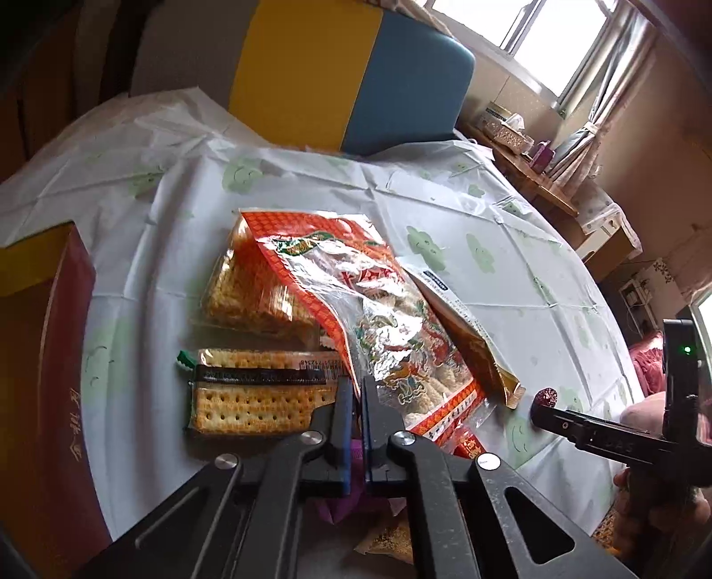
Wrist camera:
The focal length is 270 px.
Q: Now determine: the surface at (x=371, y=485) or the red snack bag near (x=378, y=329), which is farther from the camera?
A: The red snack bag near (x=378, y=329).
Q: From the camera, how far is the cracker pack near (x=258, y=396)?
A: 13.3 cm.
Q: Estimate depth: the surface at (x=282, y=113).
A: 64.0 cm.
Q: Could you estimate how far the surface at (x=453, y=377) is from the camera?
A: 17.2 cm.
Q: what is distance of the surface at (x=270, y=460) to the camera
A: 6.6 cm.
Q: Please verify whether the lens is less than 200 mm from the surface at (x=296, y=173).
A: No.
